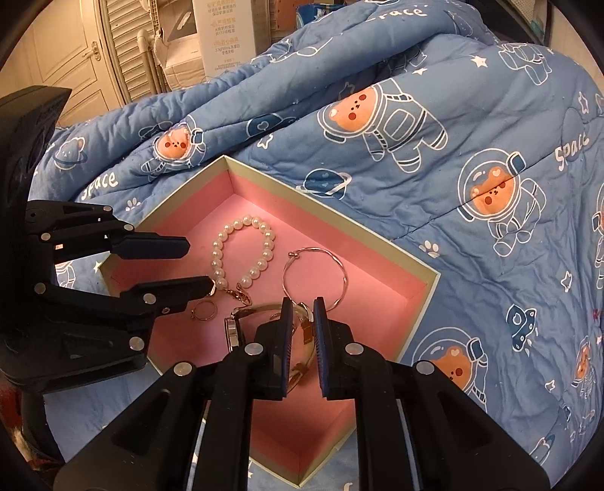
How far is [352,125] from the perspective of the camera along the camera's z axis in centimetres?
17.7

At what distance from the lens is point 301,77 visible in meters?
0.180

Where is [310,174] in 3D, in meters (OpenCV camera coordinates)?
(0.009, -0.070, 0.229)

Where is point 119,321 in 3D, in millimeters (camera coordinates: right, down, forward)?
(-83, 36, 78)

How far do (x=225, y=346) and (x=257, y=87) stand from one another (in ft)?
0.761

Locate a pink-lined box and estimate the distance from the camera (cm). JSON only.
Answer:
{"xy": [396, 287], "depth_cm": 16.5}

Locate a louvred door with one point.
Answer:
(125,49)

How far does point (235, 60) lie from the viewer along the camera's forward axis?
34.8cm

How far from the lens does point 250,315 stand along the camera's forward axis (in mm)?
163

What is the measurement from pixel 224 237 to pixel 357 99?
0.168 m

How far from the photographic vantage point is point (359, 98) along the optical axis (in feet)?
0.550

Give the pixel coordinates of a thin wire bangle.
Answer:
[313, 278]

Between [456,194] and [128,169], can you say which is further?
[128,169]

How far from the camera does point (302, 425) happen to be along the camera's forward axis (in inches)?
4.71

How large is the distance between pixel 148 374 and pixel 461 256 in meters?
0.286

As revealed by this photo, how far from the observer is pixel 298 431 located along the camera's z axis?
117mm

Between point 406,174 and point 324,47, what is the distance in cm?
14.6

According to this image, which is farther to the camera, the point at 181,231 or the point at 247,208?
the point at 247,208

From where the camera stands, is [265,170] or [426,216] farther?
[265,170]

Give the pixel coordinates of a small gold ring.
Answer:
[204,311]

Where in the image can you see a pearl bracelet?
[242, 253]

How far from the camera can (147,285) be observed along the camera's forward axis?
0.102 meters

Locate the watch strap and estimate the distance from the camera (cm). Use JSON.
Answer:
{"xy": [304, 329], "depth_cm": 15.3}
